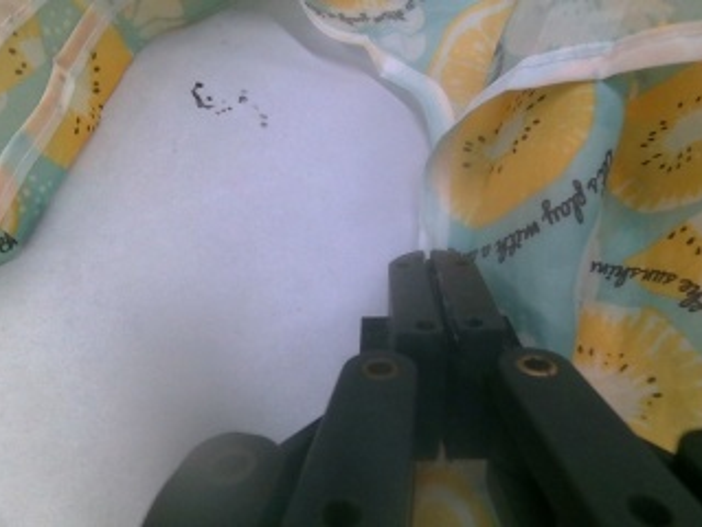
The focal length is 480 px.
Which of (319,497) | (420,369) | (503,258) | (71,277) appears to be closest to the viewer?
(319,497)

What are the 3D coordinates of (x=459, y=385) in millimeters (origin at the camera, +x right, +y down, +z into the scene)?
(18, 20, 76)

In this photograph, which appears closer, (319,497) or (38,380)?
(319,497)

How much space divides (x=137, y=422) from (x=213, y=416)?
0.016 metres

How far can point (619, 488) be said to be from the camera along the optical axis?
0.154ft

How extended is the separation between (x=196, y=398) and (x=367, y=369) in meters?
0.057

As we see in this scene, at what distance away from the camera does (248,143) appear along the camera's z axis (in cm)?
15.5

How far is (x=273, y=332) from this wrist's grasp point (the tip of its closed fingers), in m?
0.038

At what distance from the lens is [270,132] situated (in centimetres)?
15.7

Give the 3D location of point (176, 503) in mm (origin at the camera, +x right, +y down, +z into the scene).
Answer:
(-19, 26, 53)

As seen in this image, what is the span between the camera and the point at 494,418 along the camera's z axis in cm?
7.5

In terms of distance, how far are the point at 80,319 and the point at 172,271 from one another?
0.025 metres

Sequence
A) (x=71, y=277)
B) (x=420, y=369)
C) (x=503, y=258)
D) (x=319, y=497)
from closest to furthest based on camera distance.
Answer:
1. (x=319, y=497)
2. (x=420, y=369)
3. (x=503, y=258)
4. (x=71, y=277)

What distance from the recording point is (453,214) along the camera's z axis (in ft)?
0.388

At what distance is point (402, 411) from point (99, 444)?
0.078 m

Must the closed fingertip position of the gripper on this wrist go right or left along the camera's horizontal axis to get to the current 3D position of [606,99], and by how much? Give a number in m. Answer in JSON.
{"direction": "right", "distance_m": 0.034}

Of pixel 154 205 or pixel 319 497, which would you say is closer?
pixel 319 497

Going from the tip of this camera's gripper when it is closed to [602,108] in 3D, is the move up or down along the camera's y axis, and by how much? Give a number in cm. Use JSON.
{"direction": "up", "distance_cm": 3.8}

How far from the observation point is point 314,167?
148 millimetres

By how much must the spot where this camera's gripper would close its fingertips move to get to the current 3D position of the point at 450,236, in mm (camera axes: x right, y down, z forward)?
(8, -13, 5)

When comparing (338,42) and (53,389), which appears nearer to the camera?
(53,389)

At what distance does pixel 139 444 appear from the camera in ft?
0.342

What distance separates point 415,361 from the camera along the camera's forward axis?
3.01 inches

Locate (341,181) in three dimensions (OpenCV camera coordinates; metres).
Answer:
(-0.003, -0.025, 0.145)

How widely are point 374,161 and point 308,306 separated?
0.053 m

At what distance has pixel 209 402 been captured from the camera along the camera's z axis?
10.9 centimetres
